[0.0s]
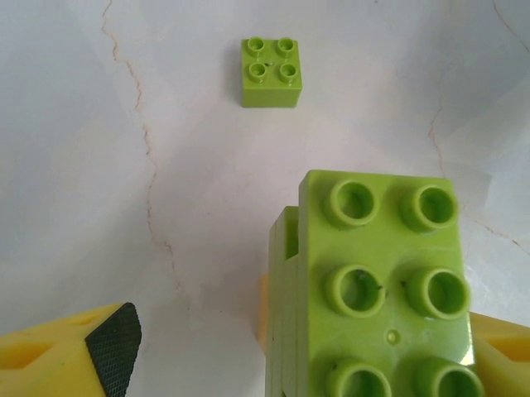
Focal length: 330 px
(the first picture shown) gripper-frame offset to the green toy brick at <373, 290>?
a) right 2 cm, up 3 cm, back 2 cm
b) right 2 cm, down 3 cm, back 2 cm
a
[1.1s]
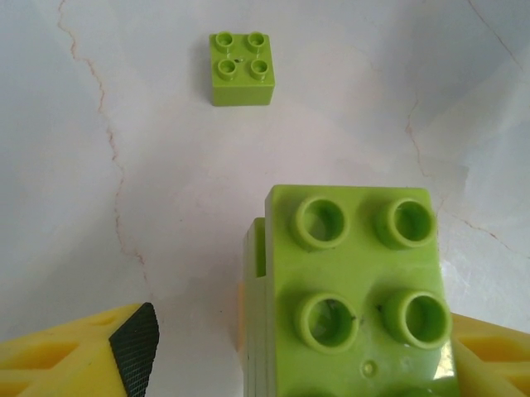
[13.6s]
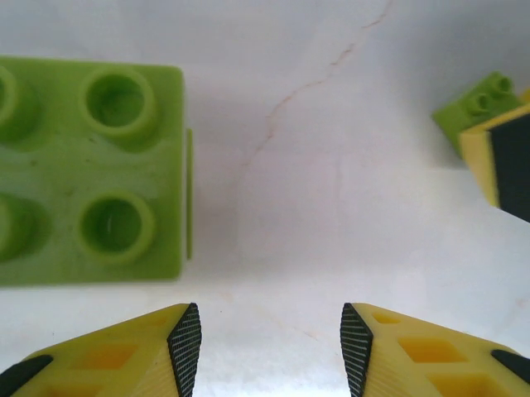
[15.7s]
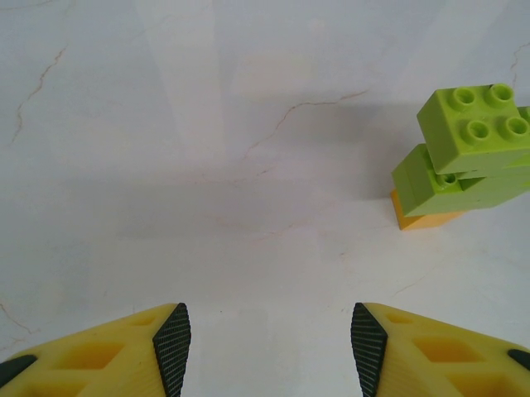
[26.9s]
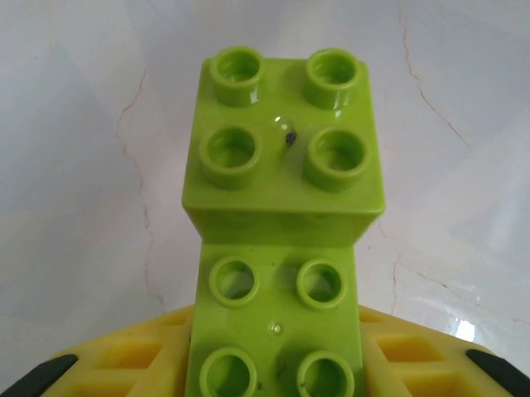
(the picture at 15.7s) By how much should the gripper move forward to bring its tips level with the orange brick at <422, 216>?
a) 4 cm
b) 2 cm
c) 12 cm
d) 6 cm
c
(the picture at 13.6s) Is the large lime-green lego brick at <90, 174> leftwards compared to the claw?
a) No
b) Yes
b
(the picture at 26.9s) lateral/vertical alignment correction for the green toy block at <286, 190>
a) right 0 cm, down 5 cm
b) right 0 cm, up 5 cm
b
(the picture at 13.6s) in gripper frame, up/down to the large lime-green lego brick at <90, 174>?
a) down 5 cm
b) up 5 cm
b
